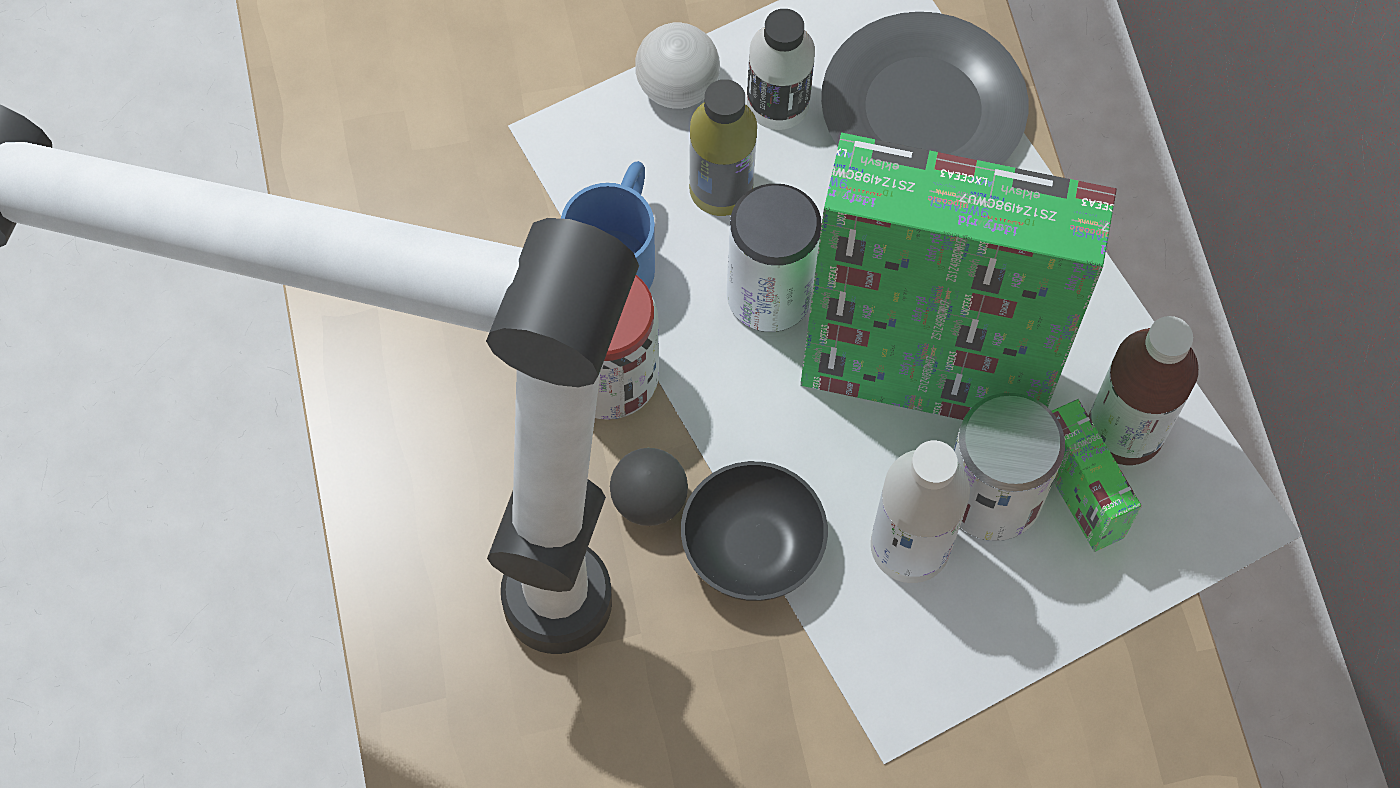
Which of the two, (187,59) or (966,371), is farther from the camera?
(187,59)

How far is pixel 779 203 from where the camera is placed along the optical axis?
162.5cm

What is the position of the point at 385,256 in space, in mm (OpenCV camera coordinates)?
(-163, -71, 1171)

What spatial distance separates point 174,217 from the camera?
122.7cm

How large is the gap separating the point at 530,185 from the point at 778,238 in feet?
0.819

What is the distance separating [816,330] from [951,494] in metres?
0.166

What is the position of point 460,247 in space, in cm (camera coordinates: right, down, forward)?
(-12.3, -7.5, 116.1)

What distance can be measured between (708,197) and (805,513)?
0.263 metres

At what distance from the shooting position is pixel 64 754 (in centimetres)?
224.2

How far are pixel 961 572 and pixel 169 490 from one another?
1027 millimetres

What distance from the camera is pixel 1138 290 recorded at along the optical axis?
2.459 m

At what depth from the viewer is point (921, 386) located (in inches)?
65.10

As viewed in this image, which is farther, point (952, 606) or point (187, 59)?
point (187, 59)

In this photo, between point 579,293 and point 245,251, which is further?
point 245,251

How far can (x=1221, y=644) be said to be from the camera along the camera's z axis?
7.552 feet

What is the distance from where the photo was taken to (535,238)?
114.4 cm

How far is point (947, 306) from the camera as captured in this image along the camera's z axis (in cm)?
152.7
